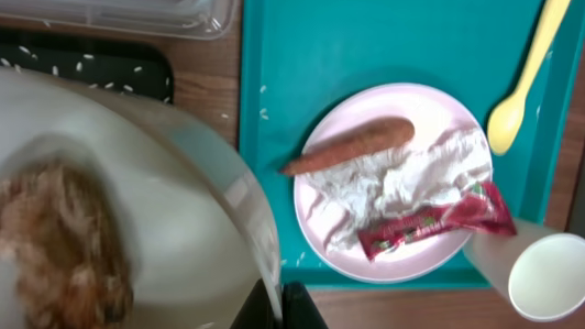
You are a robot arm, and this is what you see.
**Question:** Checking: how far is the point at (443, 274) from the point at (504, 314)?
[A] 14.1 centimetres
[B] 9.8 centimetres
**Answer:** [B] 9.8 centimetres

**Question:** Checking: how far is the point at (179, 245) from the point at (555, 177)?
[A] 39.1 centimetres
[B] 79.5 centimetres
**Answer:** [A] 39.1 centimetres

**Question:** Checking: how far is the point at (187, 57) from the point at (263, 17)?
[A] 7.3 centimetres
[B] 2.0 centimetres
[C] 3.8 centimetres
[D] 1.0 centimetres
**Answer:** [A] 7.3 centimetres

**Question:** Find the distance between the point at (504, 314) and the camera.
[A] 39.8 centimetres
[B] 78.0 centimetres
**Answer:** [A] 39.8 centimetres

**Question:** The point at (443, 274) or the point at (263, 17), farther from camera?
[A] the point at (263, 17)
[B] the point at (443, 274)
**Answer:** [B] the point at (443, 274)

**Question:** Give the depth of the point at (179, 245) relative to the camera.
[A] 25.5 centimetres
[B] 13.5 centimetres
[C] 90.4 centimetres
[D] 48.0 centimetres
**Answer:** [B] 13.5 centimetres

